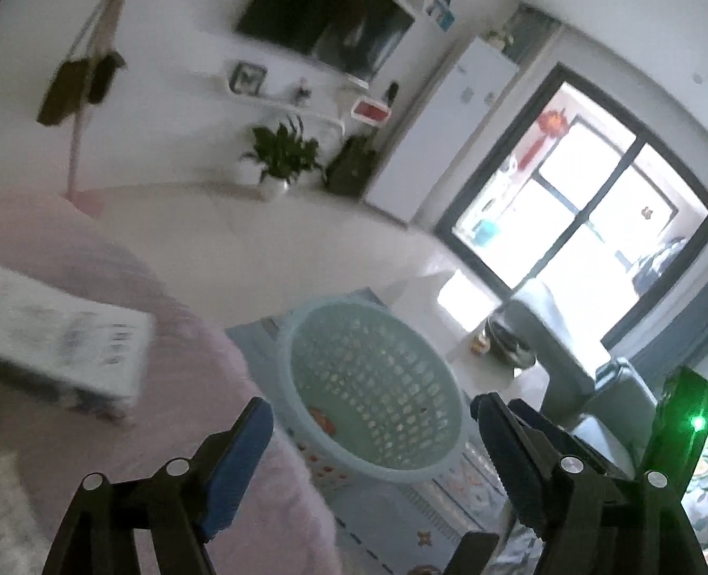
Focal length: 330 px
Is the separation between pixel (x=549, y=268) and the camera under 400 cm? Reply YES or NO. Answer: YES
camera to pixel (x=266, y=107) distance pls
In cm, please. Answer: It's about 163.4 cm away.
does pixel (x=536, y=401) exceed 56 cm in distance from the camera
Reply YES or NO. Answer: YES
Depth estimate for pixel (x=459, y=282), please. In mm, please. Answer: About 1455 mm from the camera.
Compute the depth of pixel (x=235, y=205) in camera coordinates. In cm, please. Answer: Approximately 173.2 cm.
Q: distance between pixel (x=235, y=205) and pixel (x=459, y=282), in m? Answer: Looks like 1.267 m.
